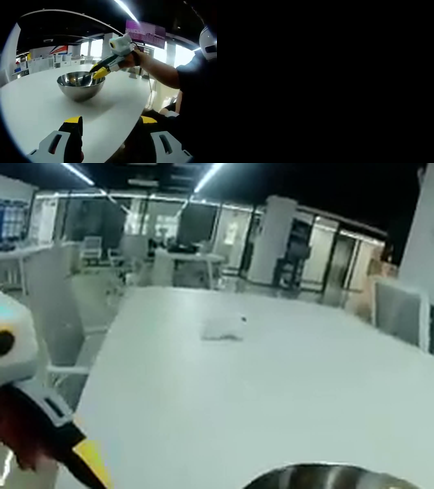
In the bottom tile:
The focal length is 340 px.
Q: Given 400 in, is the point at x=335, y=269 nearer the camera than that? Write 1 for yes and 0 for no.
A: 1
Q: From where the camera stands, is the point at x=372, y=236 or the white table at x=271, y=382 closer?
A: It looks like the white table at x=271, y=382 is nearer.
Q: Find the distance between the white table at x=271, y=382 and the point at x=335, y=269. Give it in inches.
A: I get 241.3 in.
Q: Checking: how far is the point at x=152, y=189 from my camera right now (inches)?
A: I'd estimate 267.0 in.
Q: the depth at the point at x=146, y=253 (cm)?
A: Roughly 657.1 cm.
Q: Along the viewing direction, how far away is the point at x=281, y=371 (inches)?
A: Around 29.3 in.
